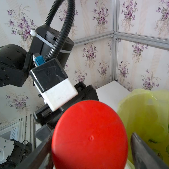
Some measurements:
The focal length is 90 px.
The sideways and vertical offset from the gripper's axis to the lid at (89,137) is 0.3 centimeters left and 1.9 centimeters up.
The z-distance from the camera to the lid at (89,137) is 7.5 centimeters.
